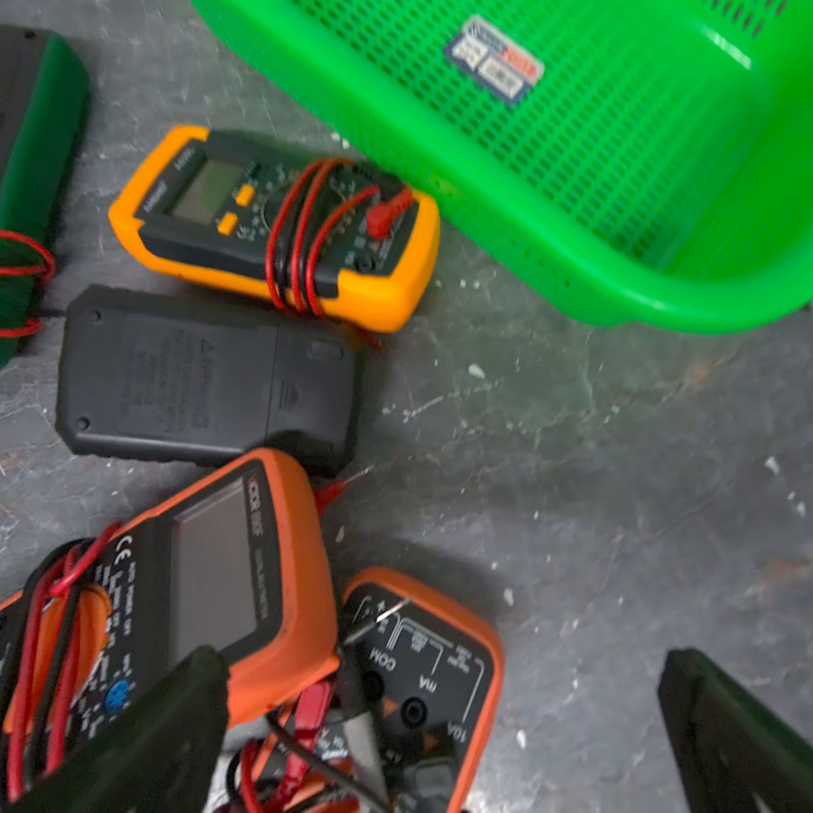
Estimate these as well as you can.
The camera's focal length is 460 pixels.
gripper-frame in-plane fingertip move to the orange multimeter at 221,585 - Left: 7.9 cm / down: 3.1 cm.
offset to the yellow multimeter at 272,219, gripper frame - Left: 8.1 cm / up: 6.8 cm / forward: 14.7 cm.
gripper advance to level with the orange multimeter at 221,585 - 4.9 cm.
